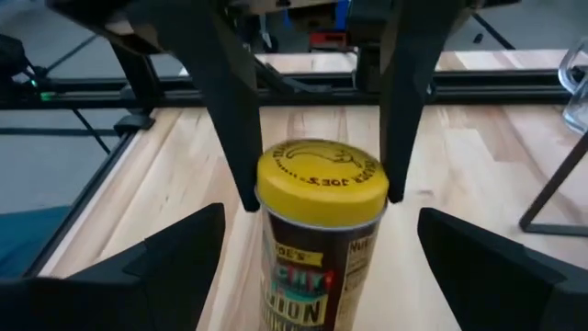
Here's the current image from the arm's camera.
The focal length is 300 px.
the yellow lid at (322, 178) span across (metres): 0.044
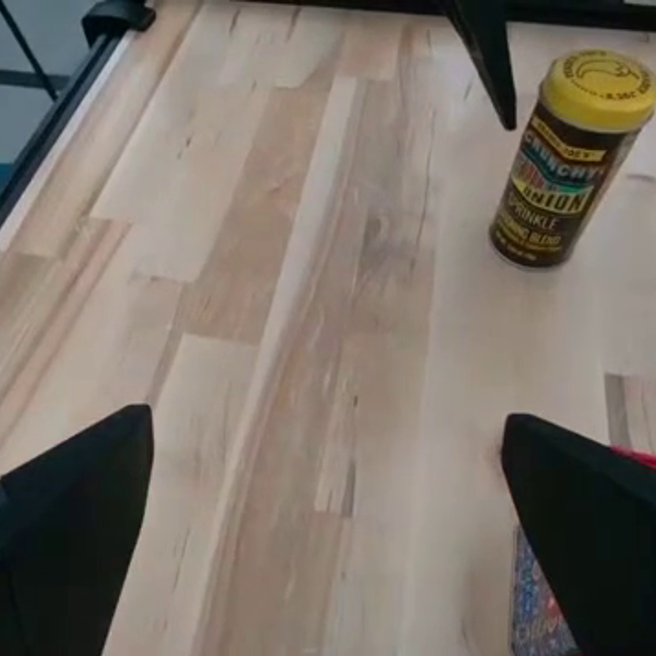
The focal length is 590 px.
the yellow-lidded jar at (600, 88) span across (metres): 0.046
